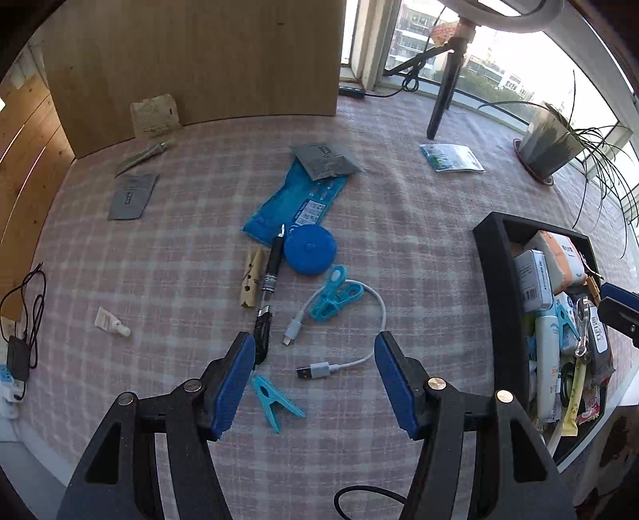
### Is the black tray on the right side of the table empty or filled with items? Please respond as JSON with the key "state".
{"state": "filled with items"}

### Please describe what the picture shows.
The picture shows a table covered with a checked cloth near a window, holding small items such as clips, a white cable, packets and a filled black tray, with dark gripper jaws in the foreground.

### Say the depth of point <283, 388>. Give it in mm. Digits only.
184

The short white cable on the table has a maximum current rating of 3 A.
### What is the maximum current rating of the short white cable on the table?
The maximum current rating of the short white cable is 3 A.

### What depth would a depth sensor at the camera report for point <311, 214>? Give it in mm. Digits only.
236

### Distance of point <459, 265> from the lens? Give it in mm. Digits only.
231

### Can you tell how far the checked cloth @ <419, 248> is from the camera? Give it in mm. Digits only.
233

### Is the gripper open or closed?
Open

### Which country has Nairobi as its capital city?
Nairobi is the capital city of Kenya.

